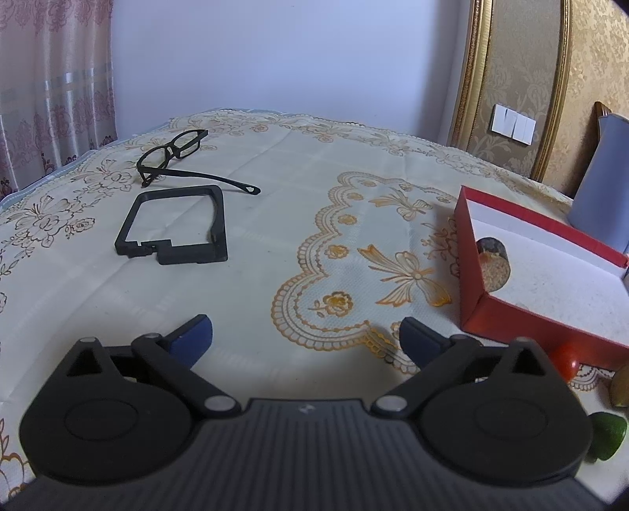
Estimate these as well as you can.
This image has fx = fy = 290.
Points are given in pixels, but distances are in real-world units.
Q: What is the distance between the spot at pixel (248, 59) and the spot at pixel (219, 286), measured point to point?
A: 871 millimetres or so.
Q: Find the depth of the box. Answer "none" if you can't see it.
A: Estimated at 147 millimetres.
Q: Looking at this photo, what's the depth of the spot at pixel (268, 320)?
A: About 166 millimetres.
